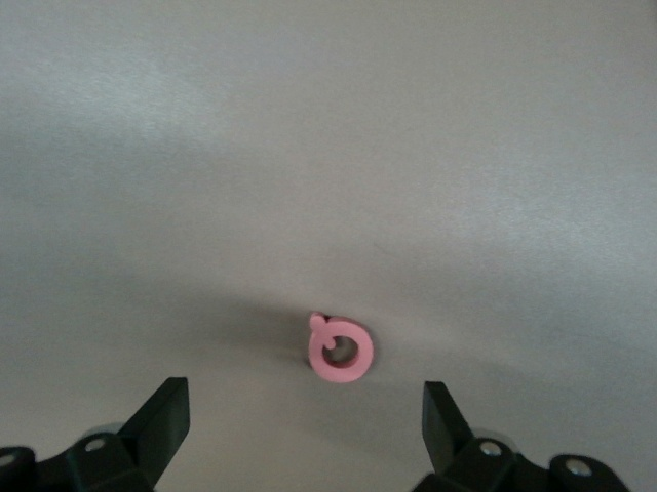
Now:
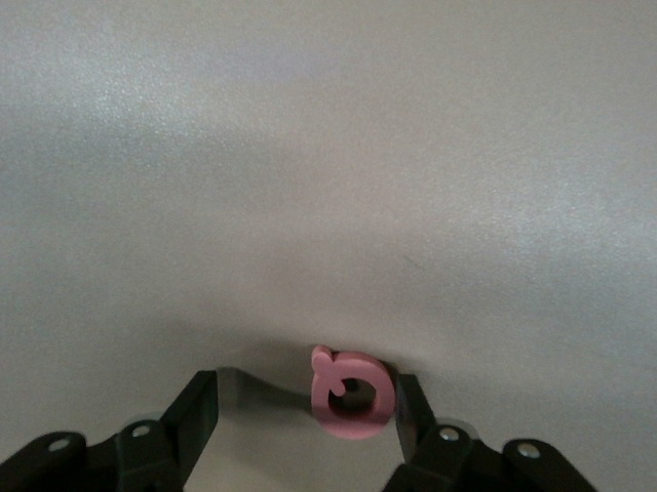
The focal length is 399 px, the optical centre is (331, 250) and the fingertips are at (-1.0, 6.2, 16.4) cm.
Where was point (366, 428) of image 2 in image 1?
[353, 374]
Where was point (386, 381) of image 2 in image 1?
[366, 339]
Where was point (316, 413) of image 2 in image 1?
[311, 360]
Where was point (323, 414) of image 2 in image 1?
[316, 362]
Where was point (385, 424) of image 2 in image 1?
[367, 372]
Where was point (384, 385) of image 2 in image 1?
[365, 342]
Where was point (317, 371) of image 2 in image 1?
[314, 330]
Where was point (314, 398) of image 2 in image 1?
[310, 351]
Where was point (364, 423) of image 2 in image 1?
[351, 370]
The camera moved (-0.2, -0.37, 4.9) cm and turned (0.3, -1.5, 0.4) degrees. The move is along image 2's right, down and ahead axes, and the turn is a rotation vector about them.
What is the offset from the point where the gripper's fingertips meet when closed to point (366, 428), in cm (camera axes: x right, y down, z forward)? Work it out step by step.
Match in image 1: (353, 374)
Lens distortion: small
Corrected for the turn = (353, 374) rotated by (-0.3, 1.5, -0.4) degrees = (364, 376)
Parallax in y = 376 - 428 = -52 px
Pixels from centre = 376 - 250 = 126 px
Depth = (focal length * move down - pixels from centre * move ahead) / parallax = (399 * (-0.37) - 126 * 4.9) / (-52) = (-147.63 - 617.4) / (-52) = -765.03 / (-52) = 14.7 cm
Right of the camera = (x - centre x) * depth / focal length = (366 - 331) * 14.7 / 399 = 1.3 cm
Down from the camera = (y - centre y) * depth / focal length = (428 - 250) * 14.7 / 399 = 6.6 cm
From the fingertips = (right, down, depth) - fingertips = (1.3, 6.6, 14.7) - (-1.0, 6.2, 16.4) = (2.3, 0.4, -1.7) cm
Between the fingers? maybe
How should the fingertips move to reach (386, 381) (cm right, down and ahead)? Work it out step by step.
Match in image 1: (366, 339)
Lens distortion: small
Corrected for the turn = (366, 339) rotated by (-0.3, 1.5, -0.4) degrees = (377, 341)
Parallax in y = 341 - 381 = -40 px
Pixels from centre = 341 - 250 = 91 px
Depth = (focal length * move down - pixels from centre * move ahead) / parallax = (399 * (-0.37) - 91 * 4.9) / (-40) = (-147.63 - 445.9) / (-40) = -593.53 / (-40) = 14.8 cm
Right of the camera = (x - centre x) * depth / focal length = (386 - 331) * 14.8 / 399 = 2.0 cm
Down from the camera = (y - centre y) * depth / focal length = (381 - 250) * 14.8 / 399 = 4.9 cm
From the fingertips = (right, down, depth) - fingertips = (2.0, 4.9, 14.8) - (-1.0, 6.2, 16.4) = (3.0, -1.3, -1.6) cm
Between the fingers? maybe
